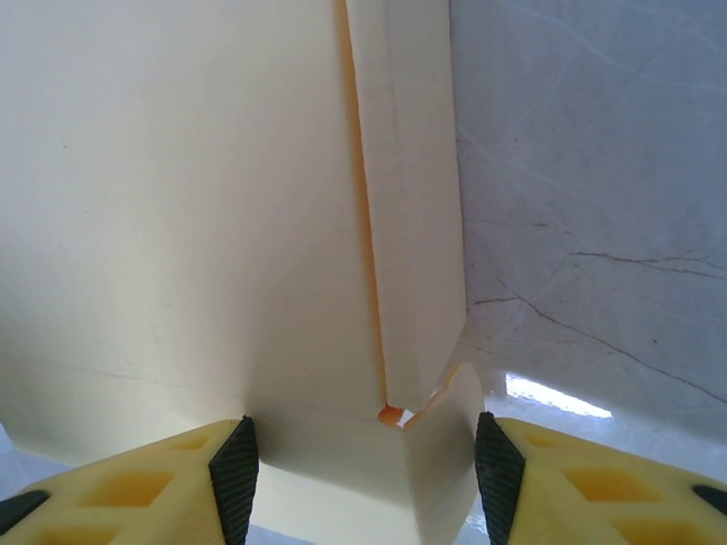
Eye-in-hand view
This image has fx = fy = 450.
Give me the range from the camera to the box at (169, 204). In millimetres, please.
Roughly 90 millimetres.
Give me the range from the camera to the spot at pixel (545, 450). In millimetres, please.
Roughly 73 millimetres.
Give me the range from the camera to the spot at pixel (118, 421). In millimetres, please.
Roughly 123 millimetres.
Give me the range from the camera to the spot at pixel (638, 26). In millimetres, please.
Roughly 78 millimetres.
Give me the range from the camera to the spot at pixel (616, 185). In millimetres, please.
Roughly 87 millimetres.
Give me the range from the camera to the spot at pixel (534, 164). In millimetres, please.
Roughly 92 millimetres.
